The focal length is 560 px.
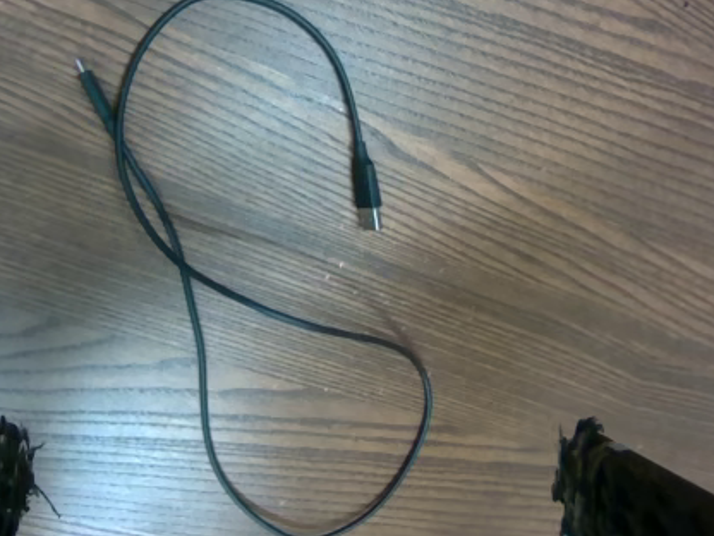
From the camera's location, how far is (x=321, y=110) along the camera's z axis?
0.984 ft

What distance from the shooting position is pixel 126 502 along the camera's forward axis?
1.069 ft

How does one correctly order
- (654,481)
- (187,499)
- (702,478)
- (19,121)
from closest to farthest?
(654,481) < (19,121) < (187,499) < (702,478)

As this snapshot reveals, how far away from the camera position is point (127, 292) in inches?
11.53

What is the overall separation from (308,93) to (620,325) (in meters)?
0.27

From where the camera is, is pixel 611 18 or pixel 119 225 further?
pixel 611 18

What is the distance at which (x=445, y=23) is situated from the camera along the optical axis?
0.31m

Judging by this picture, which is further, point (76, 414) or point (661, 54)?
point (661, 54)

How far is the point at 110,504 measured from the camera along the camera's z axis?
32.3 cm

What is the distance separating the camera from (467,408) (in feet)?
1.26

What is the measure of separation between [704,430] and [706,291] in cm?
11.9

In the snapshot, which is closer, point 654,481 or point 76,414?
point 654,481

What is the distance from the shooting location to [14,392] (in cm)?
28.7

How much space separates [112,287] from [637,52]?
338mm

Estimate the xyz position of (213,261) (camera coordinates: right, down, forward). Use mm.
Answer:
(-80, -3, 303)

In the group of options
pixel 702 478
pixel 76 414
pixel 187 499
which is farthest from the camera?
pixel 702 478

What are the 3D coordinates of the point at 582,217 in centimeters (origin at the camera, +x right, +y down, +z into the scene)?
(14.3, -3.3, 37.2)

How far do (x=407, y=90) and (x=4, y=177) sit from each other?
0.708 ft

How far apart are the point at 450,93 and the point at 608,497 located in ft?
0.88

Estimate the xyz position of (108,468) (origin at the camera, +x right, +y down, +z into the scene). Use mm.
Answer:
(-147, 118, 317)

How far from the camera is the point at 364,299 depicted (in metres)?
0.34

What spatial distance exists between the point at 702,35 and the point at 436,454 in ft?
1.03

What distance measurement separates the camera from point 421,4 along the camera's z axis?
0.989 feet
